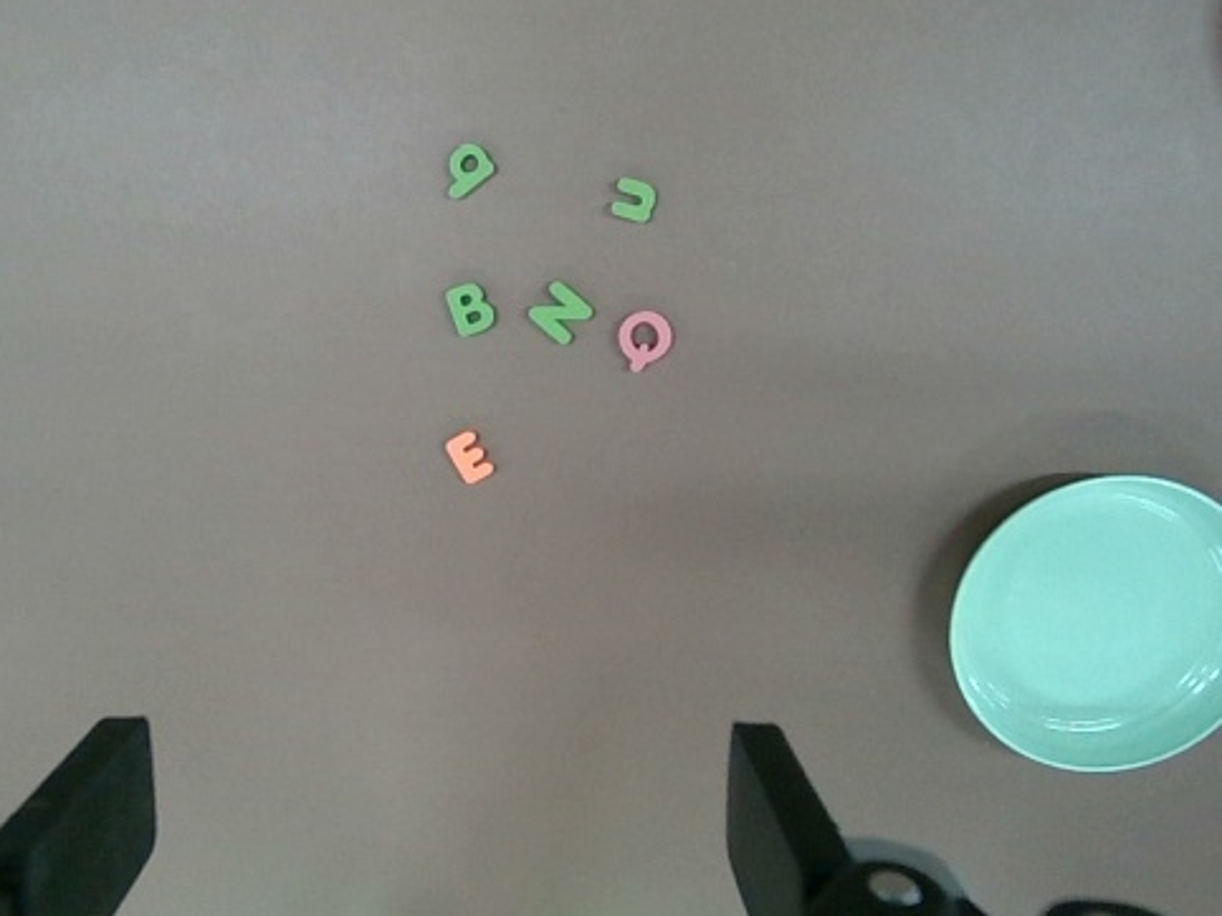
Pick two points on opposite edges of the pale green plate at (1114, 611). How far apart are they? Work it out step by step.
True span ≈ 19.6 cm
Edges: (1113, 476), (1113, 770)
Span in pixels = 770 − 476 = 294 px
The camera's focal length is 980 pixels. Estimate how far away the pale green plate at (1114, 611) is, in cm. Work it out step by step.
Distance = focal length × true span / span in pixels = 980 × 19.6 / 294 = 65.3 cm
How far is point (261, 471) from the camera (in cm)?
65.5
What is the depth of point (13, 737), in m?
0.700
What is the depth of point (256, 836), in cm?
70.4
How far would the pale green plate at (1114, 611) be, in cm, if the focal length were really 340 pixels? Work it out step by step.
Distance = focal length × true span / span in pixels = 340 × 19.6 / 294 = 22.7 cm
